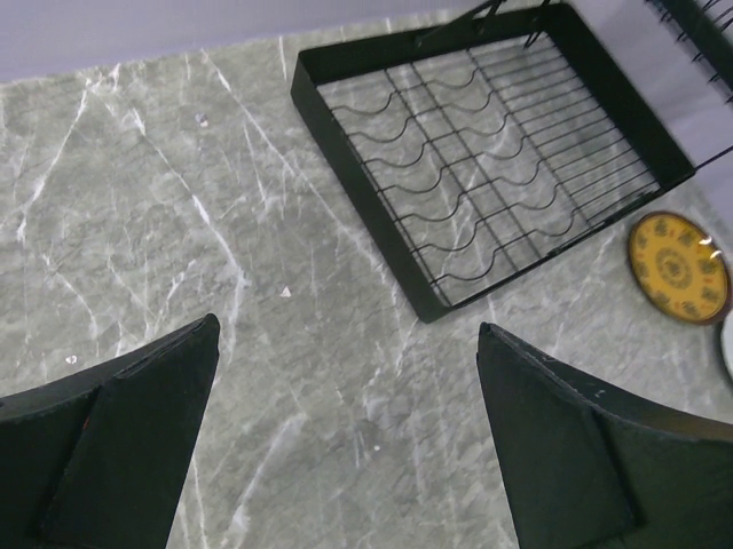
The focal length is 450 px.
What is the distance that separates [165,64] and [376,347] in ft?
1.192

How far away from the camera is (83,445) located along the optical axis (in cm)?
7.9

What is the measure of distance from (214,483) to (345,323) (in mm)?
170

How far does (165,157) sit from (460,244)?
0.310m

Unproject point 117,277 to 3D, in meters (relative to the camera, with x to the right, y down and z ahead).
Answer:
(-0.210, 0.000, 0.378)

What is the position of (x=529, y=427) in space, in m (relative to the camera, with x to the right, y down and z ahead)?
(0.038, 0.034, 0.102)

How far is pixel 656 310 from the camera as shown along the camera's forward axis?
1.736ft

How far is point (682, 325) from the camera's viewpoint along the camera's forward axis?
1.748ft

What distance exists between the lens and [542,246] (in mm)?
497

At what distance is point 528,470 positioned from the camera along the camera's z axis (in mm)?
102

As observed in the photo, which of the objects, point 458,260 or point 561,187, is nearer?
point 458,260

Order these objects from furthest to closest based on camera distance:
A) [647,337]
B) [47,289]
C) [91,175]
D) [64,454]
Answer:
[647,337]
[91,175]
[47,289]
[64,454]

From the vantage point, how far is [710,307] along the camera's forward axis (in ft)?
1.793

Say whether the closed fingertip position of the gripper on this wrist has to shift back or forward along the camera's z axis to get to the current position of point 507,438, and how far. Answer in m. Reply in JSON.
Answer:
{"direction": "back", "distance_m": 0.033}

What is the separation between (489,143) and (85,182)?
1.386 feet

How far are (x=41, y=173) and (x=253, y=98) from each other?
0.212 meters

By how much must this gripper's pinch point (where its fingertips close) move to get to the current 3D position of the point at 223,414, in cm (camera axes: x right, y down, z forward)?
(-10.9, 9.4, 21.5)

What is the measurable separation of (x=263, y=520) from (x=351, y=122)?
15.23 inches

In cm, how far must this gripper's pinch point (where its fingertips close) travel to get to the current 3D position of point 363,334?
27.4

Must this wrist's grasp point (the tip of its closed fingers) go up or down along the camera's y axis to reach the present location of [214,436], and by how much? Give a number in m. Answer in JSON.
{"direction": "down", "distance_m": 0.110}

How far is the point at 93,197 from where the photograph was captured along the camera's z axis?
39.6cm

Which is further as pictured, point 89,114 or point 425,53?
point 425,53

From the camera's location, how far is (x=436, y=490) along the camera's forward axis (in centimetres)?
38.9

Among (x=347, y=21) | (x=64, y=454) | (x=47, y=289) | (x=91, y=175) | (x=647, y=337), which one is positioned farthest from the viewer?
(x=347, y=21)

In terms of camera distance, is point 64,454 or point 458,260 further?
point 458,260

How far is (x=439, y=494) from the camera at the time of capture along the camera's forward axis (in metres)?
0.388

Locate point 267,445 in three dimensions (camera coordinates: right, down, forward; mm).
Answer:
(-80, 137, 365)
